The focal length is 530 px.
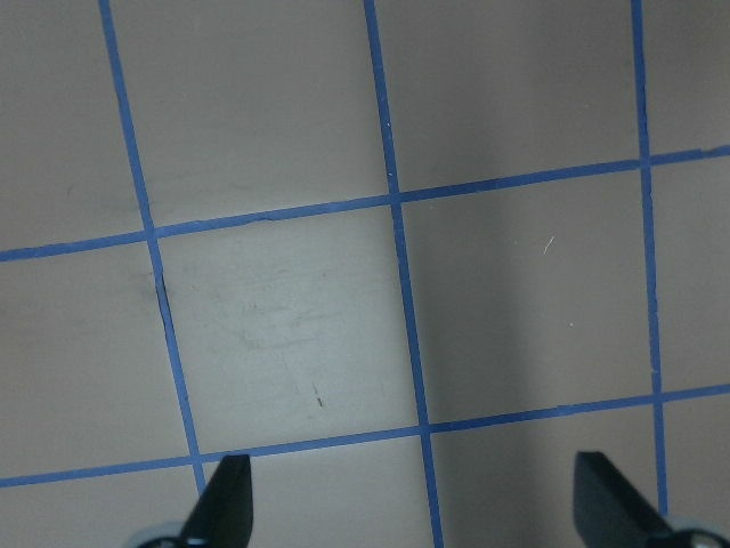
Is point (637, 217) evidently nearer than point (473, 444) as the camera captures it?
Yes

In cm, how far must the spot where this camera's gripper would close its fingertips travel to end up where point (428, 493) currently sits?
43.7

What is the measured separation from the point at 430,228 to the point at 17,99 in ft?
1.348

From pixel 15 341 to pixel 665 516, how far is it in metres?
0.701

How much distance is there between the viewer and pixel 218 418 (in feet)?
1.787

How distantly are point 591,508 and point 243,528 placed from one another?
0.089 metres

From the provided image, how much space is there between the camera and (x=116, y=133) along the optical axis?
501mm

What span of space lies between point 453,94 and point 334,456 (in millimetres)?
381

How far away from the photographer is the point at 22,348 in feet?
1.751

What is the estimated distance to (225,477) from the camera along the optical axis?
131 mm

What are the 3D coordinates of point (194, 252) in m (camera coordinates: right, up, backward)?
(-0.172, 0.020, -0.518)

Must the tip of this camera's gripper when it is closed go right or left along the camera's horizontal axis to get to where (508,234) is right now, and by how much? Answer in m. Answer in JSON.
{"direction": "right", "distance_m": 0.123}

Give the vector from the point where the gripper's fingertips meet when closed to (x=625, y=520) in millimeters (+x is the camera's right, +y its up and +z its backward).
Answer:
(44, 4, 46)

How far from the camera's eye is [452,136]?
0.500 m

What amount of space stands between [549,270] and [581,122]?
142 millimetres

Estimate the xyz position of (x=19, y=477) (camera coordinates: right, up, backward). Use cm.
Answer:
(-37.1, -21.7, -55.6)

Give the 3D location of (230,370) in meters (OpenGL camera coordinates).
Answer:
(-0.141, -0.099, -0.537)

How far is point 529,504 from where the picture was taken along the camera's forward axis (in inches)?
22.00

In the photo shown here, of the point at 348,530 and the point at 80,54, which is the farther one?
the point at 348,530

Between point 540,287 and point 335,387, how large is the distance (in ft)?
0.750

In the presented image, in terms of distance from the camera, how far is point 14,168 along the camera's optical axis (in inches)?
19.92

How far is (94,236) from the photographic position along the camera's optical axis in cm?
51.6

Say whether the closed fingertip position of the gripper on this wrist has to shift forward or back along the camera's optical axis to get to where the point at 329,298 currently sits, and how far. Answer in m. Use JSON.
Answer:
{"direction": "forward", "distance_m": 0.365}

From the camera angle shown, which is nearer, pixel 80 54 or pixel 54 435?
pixel 80 54

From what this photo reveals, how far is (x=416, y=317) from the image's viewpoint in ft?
1.733
